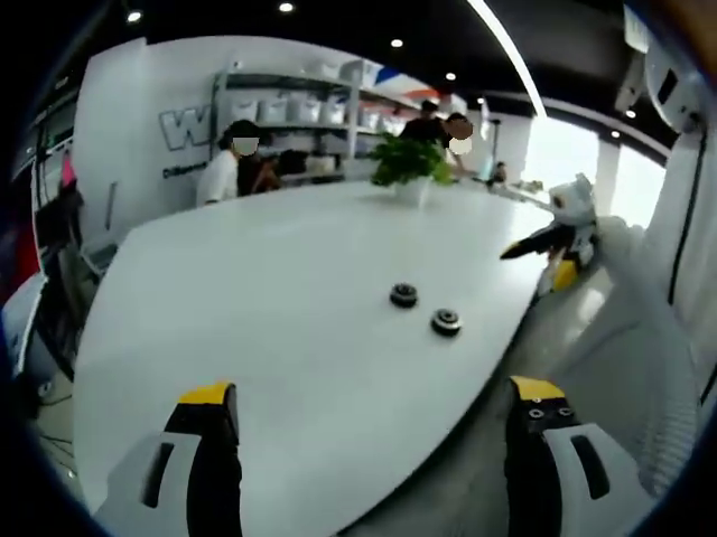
Let me know the depth of point column 240, row 303. Roughly is fine.

0.3m.

Checking: how far is point column 461, row 245 from point column 543, row 152?
a. 10.3m
b. 4.9m
c. 21.4m

b. 4.9m

Can you tell if point column 547, row 137 is closer to the camera than point column 461, row 245?
a. No
b. Yes

a. No

Please estimate how far point column 290, row 102 lies from point column 240, row 303.
a. 2.3m
b. 7.9m
c. 4.2m
d. 1.2m

a. 2.3m

From the camera, how far is point column 532, row 116?
a. 3.2m
b. 2.0m
c. 1.2m

a. 3.2m

For this image, determine the depth of point column 290, row 102.
a. 1.8m
b. 0.7m
c. 0.4m
d. 1.1m

a. 1.8m

